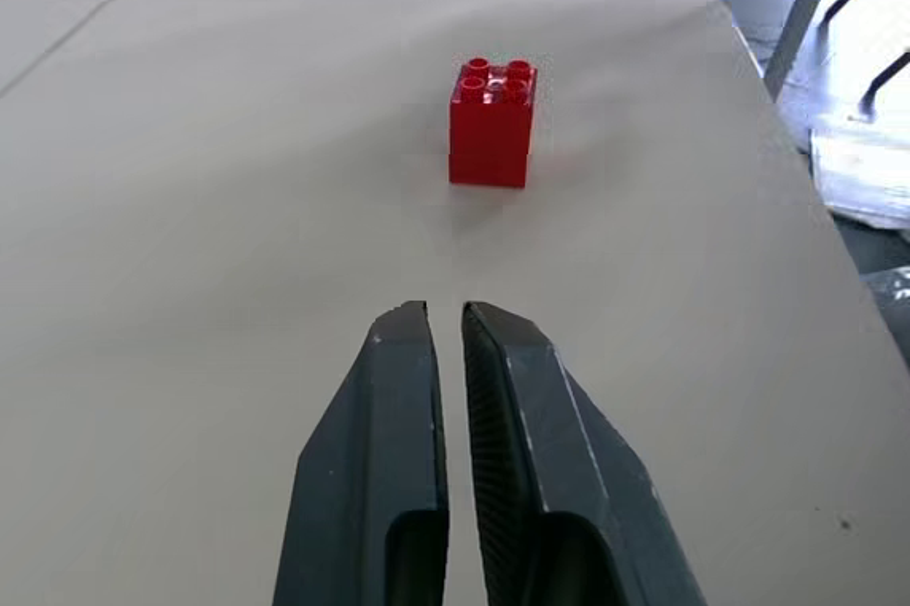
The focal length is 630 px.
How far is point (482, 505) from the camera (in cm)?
7.9
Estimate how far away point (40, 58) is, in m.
0.382
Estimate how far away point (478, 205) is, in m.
0.259
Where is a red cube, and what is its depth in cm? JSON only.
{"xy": [492, 121], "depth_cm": 24.4}
